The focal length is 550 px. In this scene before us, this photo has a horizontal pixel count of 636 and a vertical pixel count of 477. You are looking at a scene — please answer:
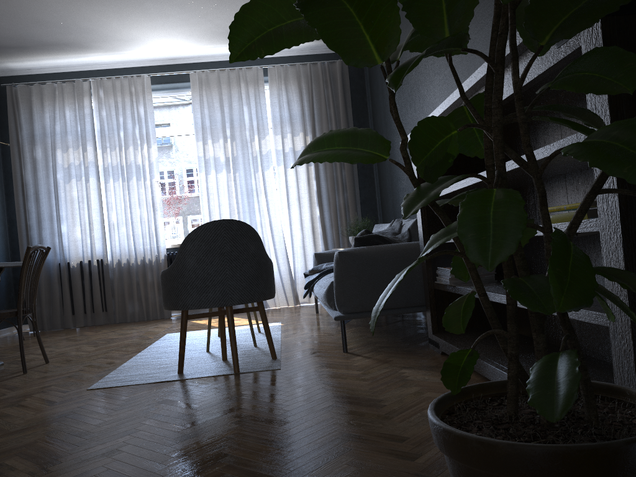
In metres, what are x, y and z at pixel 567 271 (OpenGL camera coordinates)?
(0.34, -0.03, -0.76)

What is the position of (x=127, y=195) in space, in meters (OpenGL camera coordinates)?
(-2.16, 0.59, -6.24)

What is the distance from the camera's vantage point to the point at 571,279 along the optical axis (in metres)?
0.76

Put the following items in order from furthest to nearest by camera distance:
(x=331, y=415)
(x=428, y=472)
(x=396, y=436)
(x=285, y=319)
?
(x=285, y=319)
(x=331, y=415)
(x=396, y=436)
(x=428, y=472)

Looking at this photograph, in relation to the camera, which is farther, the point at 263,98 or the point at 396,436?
the point at 263,98

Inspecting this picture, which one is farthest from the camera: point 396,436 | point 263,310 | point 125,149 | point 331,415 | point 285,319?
point 125,149

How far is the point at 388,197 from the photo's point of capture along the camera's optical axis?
5931 millimetres

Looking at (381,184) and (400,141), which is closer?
(400,141)

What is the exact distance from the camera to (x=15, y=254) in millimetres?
6319

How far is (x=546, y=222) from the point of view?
874mm

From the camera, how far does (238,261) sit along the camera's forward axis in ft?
9.55

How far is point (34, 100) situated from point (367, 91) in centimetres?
382

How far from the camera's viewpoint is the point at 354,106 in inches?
260

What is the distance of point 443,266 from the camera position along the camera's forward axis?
306cm

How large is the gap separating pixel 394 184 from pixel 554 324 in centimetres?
334

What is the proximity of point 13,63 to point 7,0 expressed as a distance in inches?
61.0

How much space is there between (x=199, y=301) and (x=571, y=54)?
2.10m

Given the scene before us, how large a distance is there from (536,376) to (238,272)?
222 centimetres

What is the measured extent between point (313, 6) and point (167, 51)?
5952 mm

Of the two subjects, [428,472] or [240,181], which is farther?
[240,181]

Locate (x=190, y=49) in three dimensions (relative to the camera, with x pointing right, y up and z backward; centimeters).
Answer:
(-143, 223, -620)

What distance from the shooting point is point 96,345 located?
4.52 meters

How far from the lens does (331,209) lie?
6362 mm
